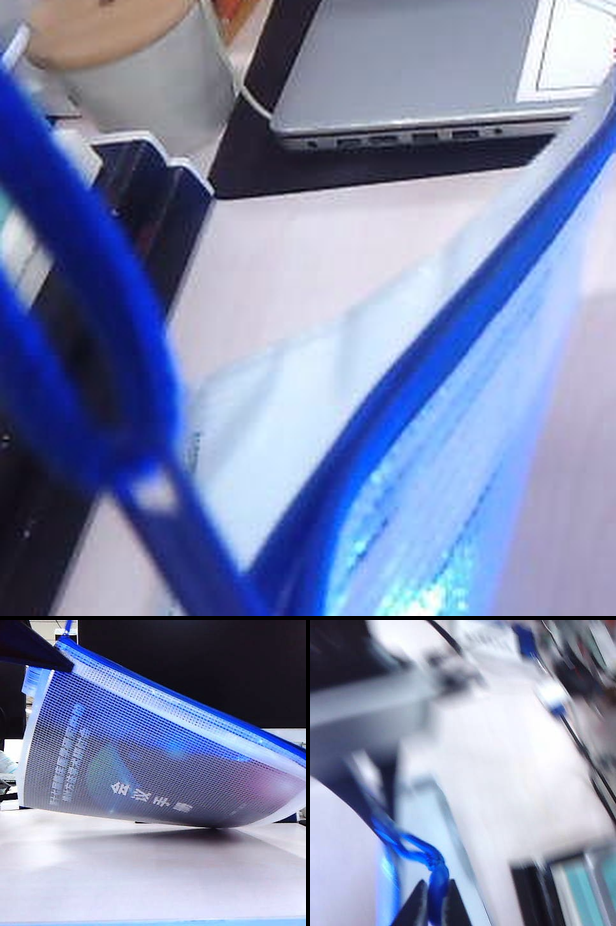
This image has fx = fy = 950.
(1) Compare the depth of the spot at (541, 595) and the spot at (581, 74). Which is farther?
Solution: Between the spot at (581, 74) and the spot at (541, 595), the one that lies farther from the camera is the spot at (581, 74).
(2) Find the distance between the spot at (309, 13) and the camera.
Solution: Seen from the camera, the spot at (309, 13) lies at a depth of 0.606 m.
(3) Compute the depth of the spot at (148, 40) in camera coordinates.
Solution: The depth of the spot at (148, 40) is 0.506 m.
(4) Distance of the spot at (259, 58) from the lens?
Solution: The estimated depth of the spot at (259, 58) from the camera is 0.592 m.
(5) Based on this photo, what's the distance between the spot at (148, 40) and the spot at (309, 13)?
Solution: The spot at (148, 40) and the spot at (309, 13) sit about 0.137 m from each other.
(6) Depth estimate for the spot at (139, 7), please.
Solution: The spot at (139, 7) appears at a camera distance of 0.523 m.
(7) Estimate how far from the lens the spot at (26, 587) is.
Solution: The depth at the spot at (26, 587) is 0.371 m.
